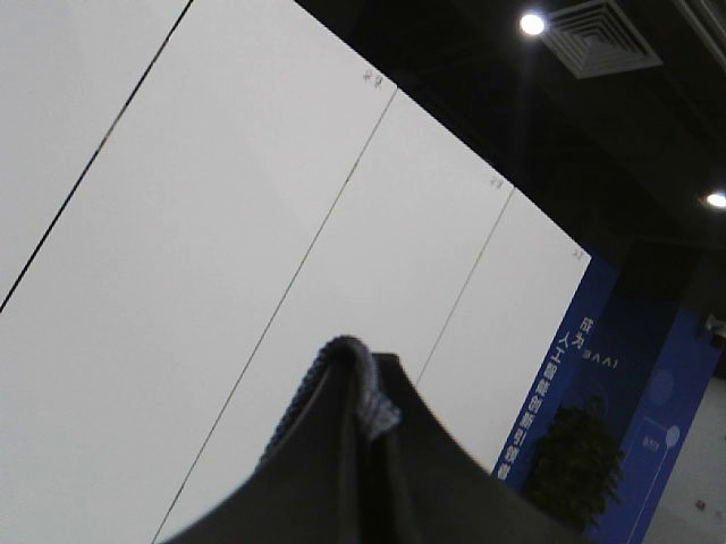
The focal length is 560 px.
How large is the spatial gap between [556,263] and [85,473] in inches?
46.83

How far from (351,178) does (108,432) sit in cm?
64.8

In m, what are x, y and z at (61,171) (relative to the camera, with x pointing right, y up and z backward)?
(-0.470, 0.119, -0.888)

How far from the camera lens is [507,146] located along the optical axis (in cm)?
466.6

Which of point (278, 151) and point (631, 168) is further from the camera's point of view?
point (631, 168)

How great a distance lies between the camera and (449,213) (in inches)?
51.57

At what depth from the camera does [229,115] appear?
1.010m

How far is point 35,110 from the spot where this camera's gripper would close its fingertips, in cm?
92.2

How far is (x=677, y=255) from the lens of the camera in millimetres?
5680

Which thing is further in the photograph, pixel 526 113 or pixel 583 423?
pixel 583 423

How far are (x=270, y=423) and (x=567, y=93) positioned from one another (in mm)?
3670

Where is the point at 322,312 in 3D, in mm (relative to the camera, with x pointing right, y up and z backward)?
(-79, -135, -1161)

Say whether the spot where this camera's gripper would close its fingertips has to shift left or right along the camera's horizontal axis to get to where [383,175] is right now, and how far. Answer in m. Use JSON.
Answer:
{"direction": "right", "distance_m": 0.050}

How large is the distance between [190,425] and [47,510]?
0.255 meters

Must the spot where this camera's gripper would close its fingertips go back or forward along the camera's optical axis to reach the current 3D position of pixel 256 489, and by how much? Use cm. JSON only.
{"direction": "back", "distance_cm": 5.0}

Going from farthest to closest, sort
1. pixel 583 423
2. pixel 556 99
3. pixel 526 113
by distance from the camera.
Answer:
pixel 583 423
pixel 526 113
pixel 556 99

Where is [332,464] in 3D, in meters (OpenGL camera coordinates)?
(-0.004, -0.030, -0.077)

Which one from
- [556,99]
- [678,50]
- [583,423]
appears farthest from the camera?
[583,423]

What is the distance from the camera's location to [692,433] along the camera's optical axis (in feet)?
21.486

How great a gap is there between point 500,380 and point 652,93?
9.625ft

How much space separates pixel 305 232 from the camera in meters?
1.118

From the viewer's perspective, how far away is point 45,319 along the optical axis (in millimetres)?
903

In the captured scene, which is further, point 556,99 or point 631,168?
point 631,168

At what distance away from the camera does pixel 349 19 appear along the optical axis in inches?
151.14

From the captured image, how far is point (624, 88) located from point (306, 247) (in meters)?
3.336

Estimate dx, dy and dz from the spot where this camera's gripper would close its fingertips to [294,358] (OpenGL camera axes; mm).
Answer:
(-135, -195, -1018)

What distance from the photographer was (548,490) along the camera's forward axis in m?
5.192
